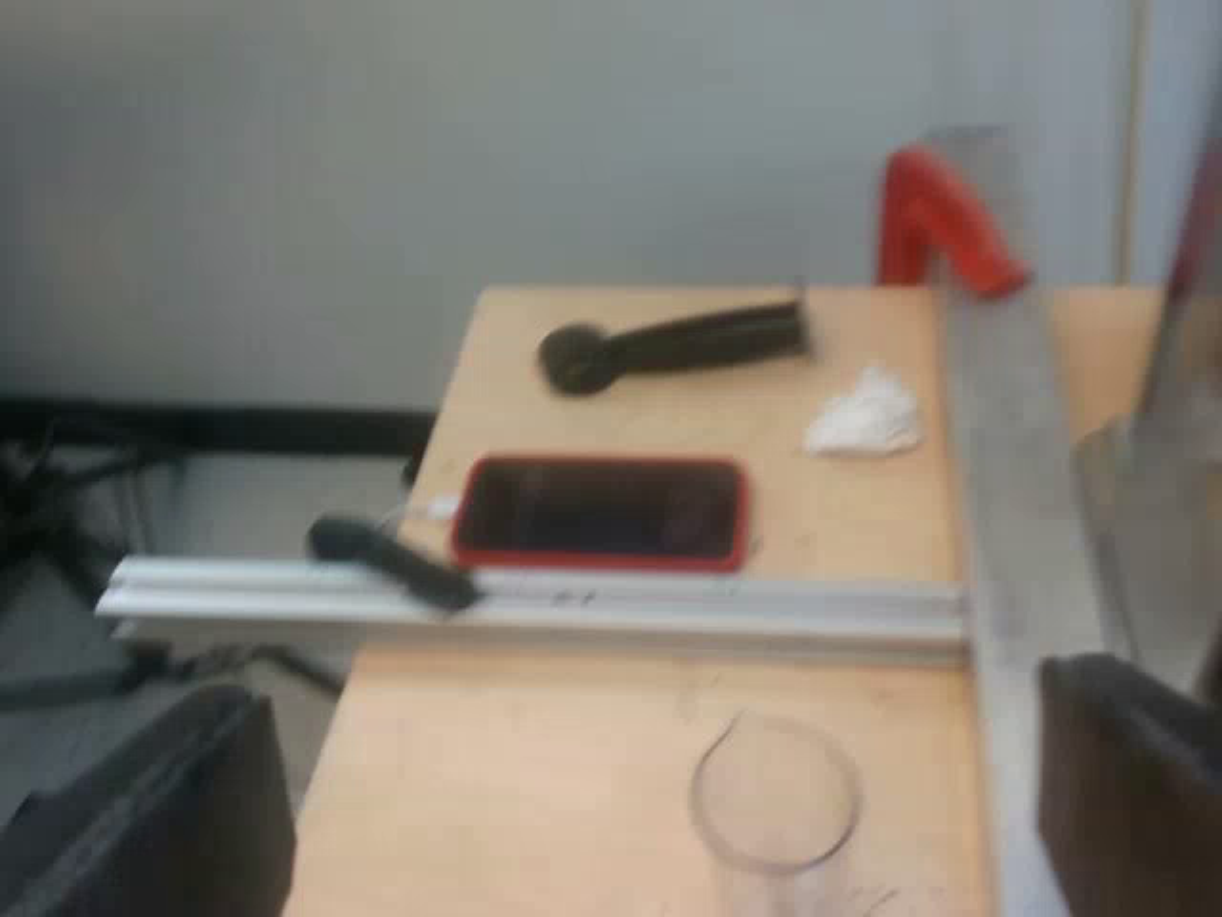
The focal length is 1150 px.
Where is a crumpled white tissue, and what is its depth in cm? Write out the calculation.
Pixel: (863, 415)
Edge pixels: (821, 410), (915, 410)
Span in the image = 915 - 821 = 94 px
Real span: about 4.9 cm
Distance from the camera = focal length * real span / span in the image = 1150 * 4.9 / 94 = 59.9 cm
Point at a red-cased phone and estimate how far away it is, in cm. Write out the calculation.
Pixel: (602, 511)
Edge pixels: (457, 511), (749, 516)
Span in the image = sqrt((749 - 457)^2 + (516 - 511)^2) = 292 px
Real span: about 15.1 cm
Distance from the camera = focal length * real span / span in the image = 1150 * 15.1 / 292 = 59.5 cm
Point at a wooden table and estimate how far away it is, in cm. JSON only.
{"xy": [554, 822], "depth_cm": 48.7}
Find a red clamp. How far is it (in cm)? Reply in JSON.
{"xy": [946, 220], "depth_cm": 64.7}
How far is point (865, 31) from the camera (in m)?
0.972
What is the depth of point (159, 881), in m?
0.094
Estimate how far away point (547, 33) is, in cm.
104.8
